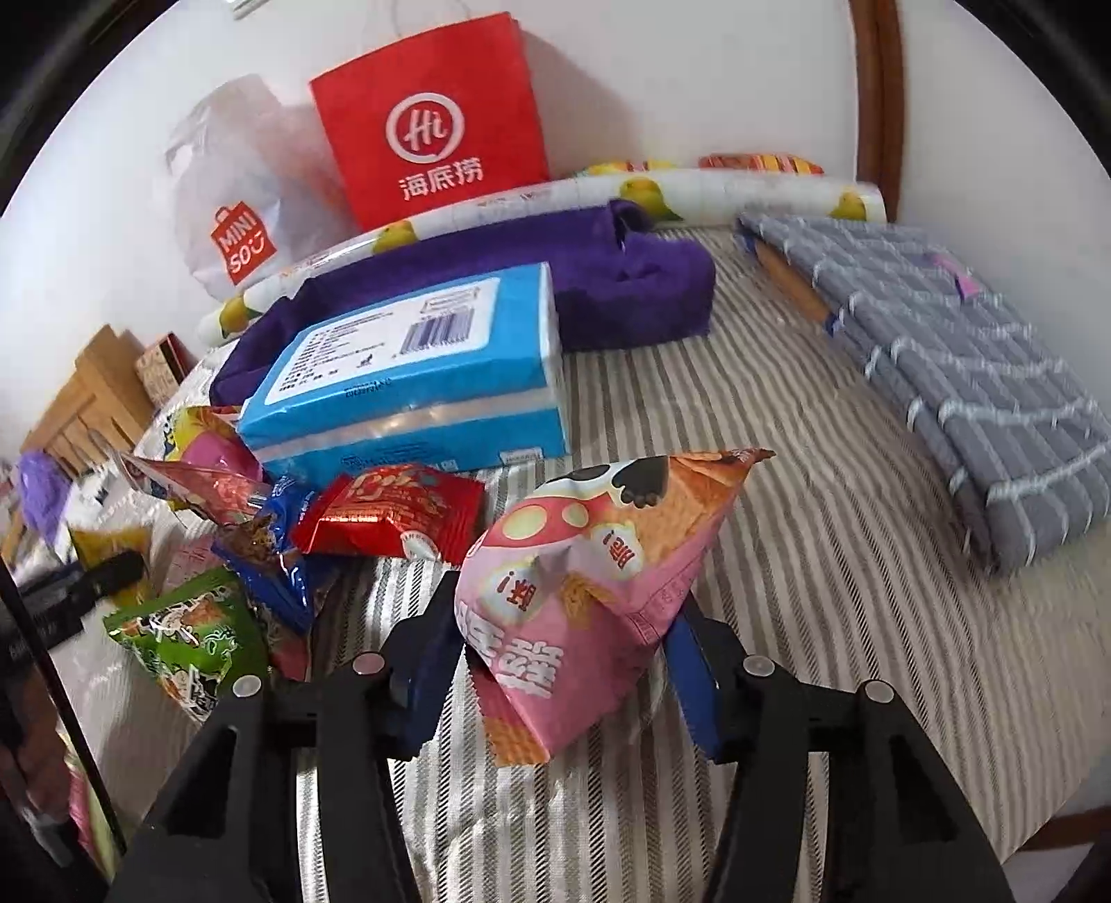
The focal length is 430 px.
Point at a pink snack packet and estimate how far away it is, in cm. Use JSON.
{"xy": [569, 594], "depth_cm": 8.6}
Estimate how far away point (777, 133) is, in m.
0.391
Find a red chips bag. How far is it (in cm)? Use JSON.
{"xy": [395, 509], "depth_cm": 14.3}
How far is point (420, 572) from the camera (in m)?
0.158
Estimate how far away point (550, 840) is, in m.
0.090
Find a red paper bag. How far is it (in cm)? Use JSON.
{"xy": [430, 120], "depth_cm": 31.4}
